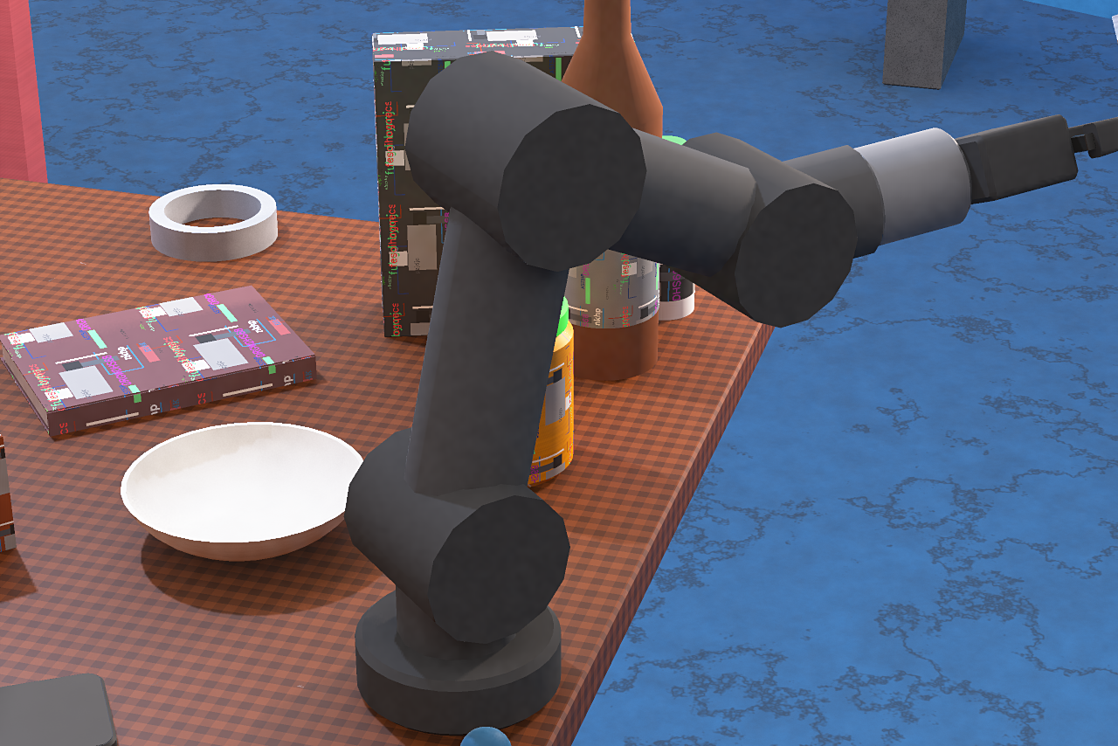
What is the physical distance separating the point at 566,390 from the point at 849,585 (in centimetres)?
166.1

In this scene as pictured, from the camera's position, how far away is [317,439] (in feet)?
4.799

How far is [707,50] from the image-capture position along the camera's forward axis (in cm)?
498.1

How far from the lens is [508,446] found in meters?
1.191

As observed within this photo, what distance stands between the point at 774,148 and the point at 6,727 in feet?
11.053

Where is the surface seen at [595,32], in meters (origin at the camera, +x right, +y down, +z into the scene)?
(0.024, -0.223, 1.517)

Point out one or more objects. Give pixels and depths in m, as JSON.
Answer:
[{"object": "book", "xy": [155, 359], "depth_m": 1.593}]

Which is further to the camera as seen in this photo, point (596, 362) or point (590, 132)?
point (596, 362)

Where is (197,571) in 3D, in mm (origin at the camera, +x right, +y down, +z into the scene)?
(-215, 118, 1381)

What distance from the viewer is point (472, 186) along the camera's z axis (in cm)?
112.9

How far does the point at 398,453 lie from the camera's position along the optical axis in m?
1.234

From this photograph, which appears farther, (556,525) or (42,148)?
(42,148)

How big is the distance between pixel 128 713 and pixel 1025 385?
2510mm

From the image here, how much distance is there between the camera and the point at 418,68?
1.577 meters

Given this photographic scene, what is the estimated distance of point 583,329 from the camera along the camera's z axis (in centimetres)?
159.1

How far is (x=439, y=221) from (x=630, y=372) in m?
0.172

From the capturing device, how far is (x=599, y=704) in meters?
2.811

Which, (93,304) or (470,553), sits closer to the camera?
(470,553)
